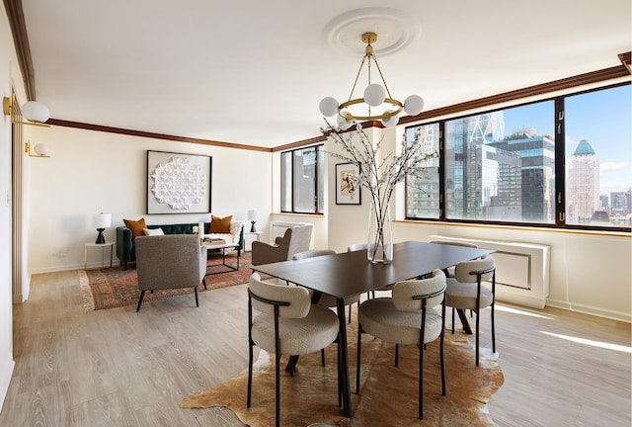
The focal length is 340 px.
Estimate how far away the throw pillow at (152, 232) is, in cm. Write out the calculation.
Edge pixels: (143, 232), (163, 232)
Physical size: about 34.9 cm
Size in the image = 163 - 143 = 20 px
Depth = focal length * physical size / size in the image = 340 * 34.9 / 20 = 593.3 cm
